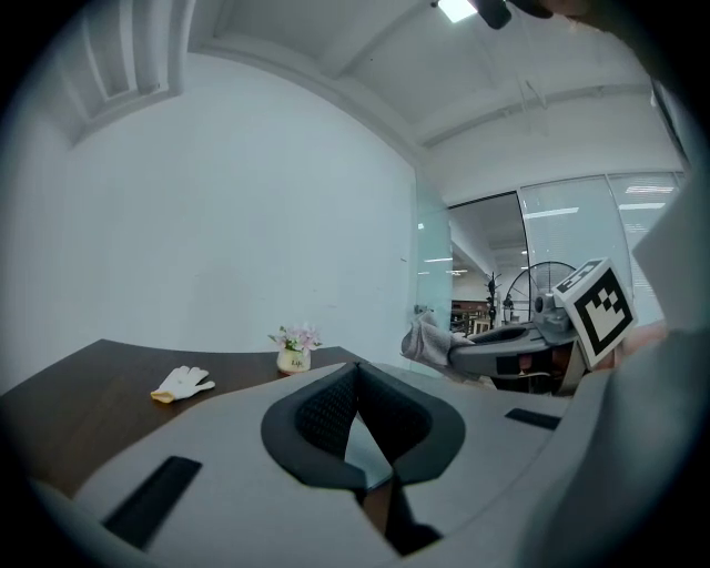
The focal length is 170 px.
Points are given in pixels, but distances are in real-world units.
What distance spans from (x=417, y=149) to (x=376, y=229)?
2.112 metres

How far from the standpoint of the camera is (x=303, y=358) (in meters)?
0.591

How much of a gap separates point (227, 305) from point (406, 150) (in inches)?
106.10

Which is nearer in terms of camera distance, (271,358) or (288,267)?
(271,358)

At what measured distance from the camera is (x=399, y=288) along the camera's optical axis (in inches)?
54.81

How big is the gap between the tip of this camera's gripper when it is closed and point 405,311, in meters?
1.393

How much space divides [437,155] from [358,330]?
2868mm

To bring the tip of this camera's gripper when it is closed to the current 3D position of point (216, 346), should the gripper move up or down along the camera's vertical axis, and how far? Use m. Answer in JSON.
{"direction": "down", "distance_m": 0.226}

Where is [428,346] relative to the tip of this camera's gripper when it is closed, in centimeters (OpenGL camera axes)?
(6.8, -1.4, -5.6)

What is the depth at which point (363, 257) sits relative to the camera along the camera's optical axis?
3.783 ft

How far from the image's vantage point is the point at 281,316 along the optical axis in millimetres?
790

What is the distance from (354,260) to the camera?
110.5 cm

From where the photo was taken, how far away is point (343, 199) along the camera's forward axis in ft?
3.472

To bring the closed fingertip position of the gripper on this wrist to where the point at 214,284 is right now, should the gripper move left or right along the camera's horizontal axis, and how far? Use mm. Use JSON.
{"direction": "left", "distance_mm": 632}

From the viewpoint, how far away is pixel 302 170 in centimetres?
86.5

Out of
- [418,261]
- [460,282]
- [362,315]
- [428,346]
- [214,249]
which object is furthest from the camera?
[460,282]

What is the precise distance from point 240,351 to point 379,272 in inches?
39.84

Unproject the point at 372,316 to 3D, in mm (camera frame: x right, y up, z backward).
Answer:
(102, -237, -1181)

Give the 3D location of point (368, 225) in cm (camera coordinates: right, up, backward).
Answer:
(8.1, 42.8, -119.9)

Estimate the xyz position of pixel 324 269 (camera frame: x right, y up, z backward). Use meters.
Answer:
(-0.193, 0.085, -0.959)

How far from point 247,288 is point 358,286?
2.185ft

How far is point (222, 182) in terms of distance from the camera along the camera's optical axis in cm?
60.2

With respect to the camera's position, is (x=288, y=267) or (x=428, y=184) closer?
(x=288, y=267)

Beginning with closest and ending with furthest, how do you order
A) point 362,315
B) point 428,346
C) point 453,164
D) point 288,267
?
point 428,346 < point 288,267 < point 362,315 < point 453,164

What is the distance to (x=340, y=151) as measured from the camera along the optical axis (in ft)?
3.426

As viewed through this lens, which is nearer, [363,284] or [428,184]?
[363,284]

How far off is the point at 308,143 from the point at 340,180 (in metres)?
0.324
